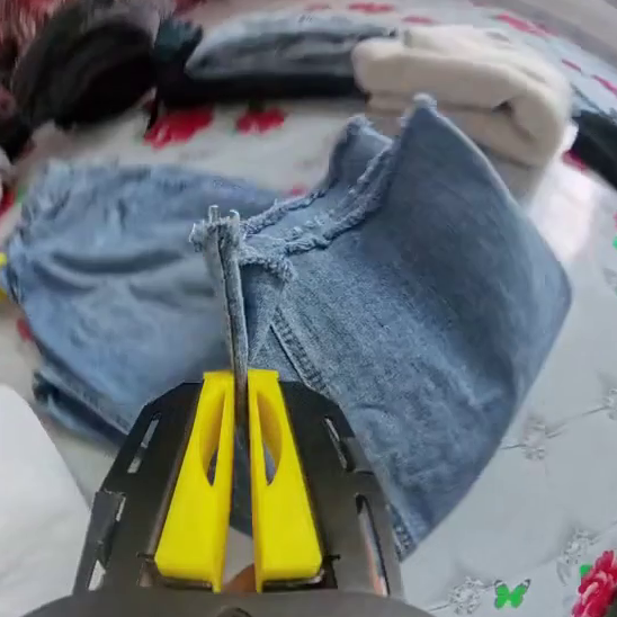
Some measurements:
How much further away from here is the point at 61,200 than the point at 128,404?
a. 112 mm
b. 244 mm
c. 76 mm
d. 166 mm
d

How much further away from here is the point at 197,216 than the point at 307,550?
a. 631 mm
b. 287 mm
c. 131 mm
b

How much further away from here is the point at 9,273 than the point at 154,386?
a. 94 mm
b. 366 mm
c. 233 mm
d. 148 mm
a

